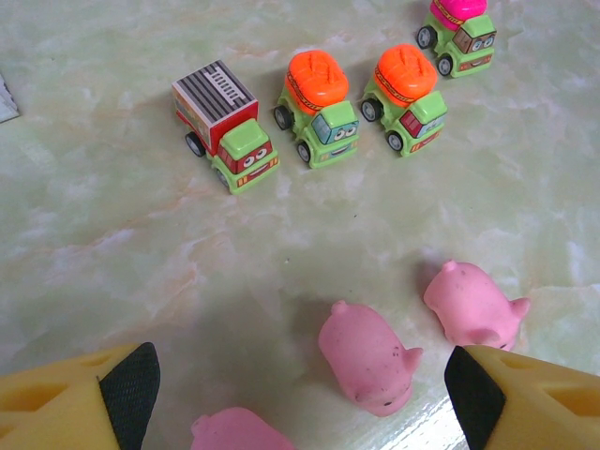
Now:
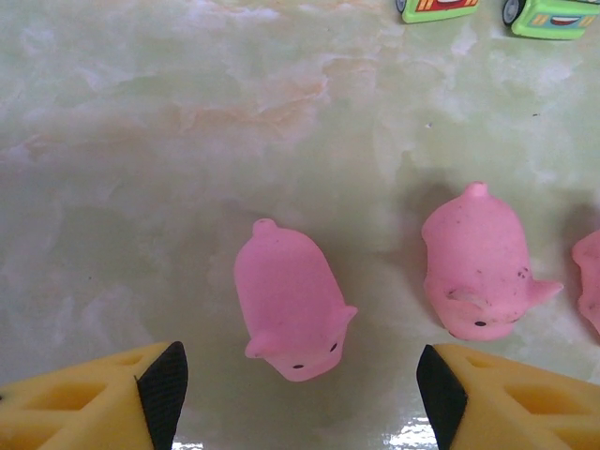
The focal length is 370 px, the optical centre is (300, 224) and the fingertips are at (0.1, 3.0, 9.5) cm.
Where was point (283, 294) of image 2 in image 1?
out of view
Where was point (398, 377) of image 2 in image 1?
out of view
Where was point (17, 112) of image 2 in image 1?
out of view
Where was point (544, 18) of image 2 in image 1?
[326, 155]
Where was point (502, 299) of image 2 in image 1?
[391, 381]
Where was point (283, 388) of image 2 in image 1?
out of view
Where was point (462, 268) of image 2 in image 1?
[356, 372]
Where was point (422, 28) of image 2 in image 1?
[249, 190]
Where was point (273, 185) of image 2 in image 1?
[191, 371]
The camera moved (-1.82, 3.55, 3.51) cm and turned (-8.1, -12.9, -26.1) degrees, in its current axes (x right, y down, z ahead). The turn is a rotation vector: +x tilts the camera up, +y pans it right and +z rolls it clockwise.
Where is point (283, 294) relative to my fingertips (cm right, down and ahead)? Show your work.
In image 1: out of view, so can't triangulate
Estimated depth ~ 10.6 cm
Right of the camera = (x - centre x) * depth / focal length = (283 - 300) * 10.6 / 370 = -0.5 cm
Down from the camera = (y - centre y) * depth / focal length = (294 - 224) * 10.6 / 370 = 2.0 cm
From the fingertips = (right, down, depth) - fingertips = (-0.5, 2.0, 10.6) - (0.1, 3.0, 9.5) = (-0.6, -1.0, 1.1) cm
Would closing now pinch that exact spot? maybe
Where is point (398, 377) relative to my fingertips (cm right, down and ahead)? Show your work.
In image 1: out of view, so can't triangulate
Estimated depth ~ 12.6 cm
Right of the camera = (x - centre x) * depth / focal length = (398 - 300) * 12.6 / 370 = 3.3 cm
Down from the camera = (y - centre y) * depth / focal length = (377 - 224) * 12.6 / 370 = 5.2 cm
From the fingertips = (right, down, depth) - fingertips = (3.3, 5.2, 12.6) - (0.1, 3.0, 9.5) = (3.2, 2.2, 3.1) cm
Would closing now pinch that exact spot? no
